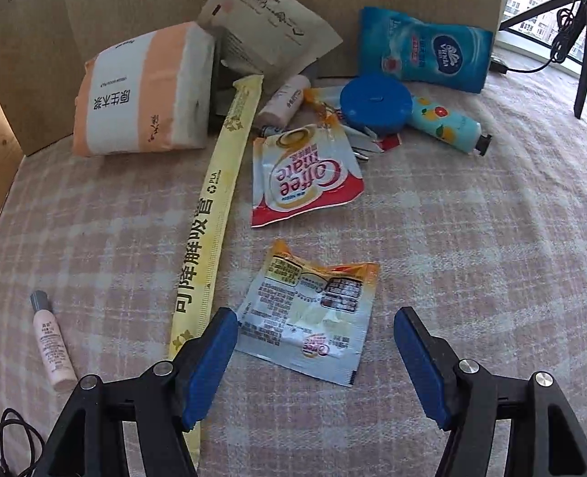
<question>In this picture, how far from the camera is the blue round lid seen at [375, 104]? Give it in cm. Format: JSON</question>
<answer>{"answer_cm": 16.1}</answer>
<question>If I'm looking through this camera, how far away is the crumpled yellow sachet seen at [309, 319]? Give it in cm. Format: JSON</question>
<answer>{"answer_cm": 12.4}</answer>
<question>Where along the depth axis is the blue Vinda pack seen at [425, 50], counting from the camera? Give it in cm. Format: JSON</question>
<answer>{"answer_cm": 16.9}</answer>
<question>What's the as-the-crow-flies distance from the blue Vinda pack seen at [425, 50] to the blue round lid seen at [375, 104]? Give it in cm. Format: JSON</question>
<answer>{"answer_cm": 8.3}</answer>
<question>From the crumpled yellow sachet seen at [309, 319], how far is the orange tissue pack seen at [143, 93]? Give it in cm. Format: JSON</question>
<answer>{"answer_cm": 16.0}</answer>
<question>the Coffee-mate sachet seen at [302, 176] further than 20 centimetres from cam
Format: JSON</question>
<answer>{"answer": false}</answer>
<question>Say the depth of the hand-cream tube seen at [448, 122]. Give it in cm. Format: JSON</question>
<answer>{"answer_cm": 15.4}</answer>
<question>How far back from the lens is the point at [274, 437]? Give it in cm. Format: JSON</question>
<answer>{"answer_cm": 10.5}</answer>
